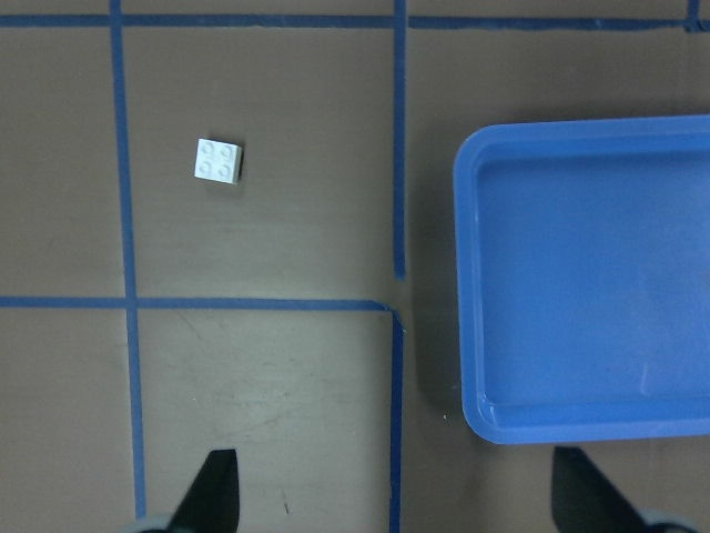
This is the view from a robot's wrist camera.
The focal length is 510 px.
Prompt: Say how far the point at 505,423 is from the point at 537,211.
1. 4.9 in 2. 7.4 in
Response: 2. 7.4 in

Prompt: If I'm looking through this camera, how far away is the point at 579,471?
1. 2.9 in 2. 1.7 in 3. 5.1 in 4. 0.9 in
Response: 3. 5.1 in

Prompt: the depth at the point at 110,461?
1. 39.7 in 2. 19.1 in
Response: 2. 19.1 in

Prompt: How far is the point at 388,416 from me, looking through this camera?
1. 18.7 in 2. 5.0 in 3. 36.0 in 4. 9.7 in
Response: 1. 18.7 in

